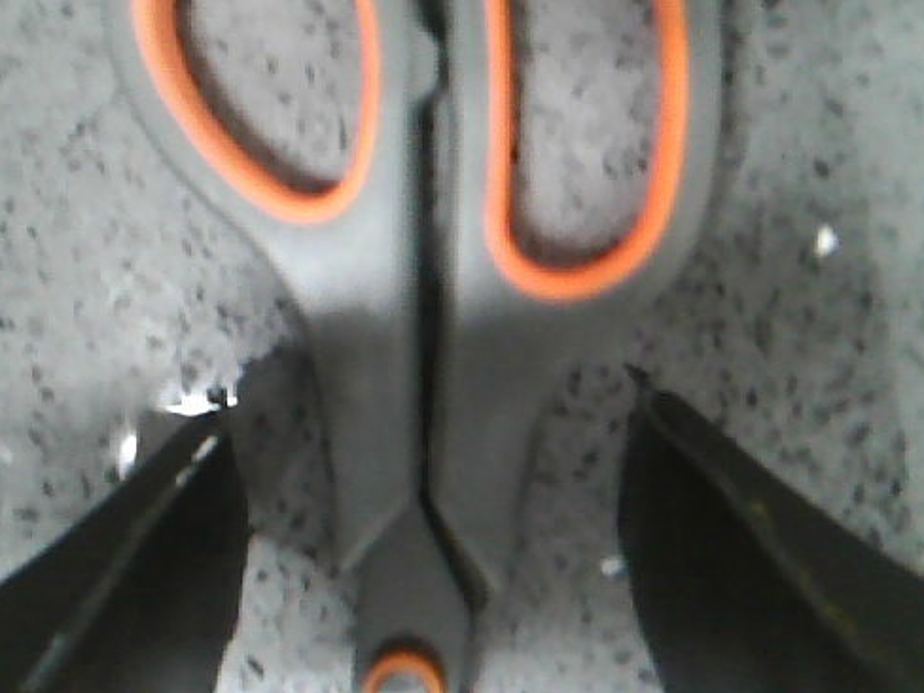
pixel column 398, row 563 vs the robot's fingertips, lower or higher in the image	Lower
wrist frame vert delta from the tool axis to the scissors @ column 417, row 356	Up 14 mm
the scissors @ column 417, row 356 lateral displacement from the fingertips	Left 4 mm
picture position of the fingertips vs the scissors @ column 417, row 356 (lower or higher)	Lower
